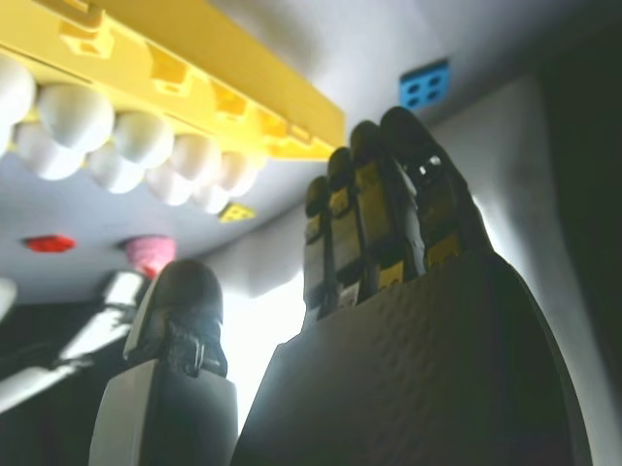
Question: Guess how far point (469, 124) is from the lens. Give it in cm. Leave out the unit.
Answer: 39.3

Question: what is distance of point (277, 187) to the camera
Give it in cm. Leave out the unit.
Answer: 46.3

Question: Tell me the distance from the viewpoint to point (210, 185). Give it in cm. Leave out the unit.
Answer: 31.8

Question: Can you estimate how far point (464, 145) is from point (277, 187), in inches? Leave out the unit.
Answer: 10.0

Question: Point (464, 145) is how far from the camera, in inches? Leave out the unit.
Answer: 15.7

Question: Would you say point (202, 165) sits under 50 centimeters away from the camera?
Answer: yes

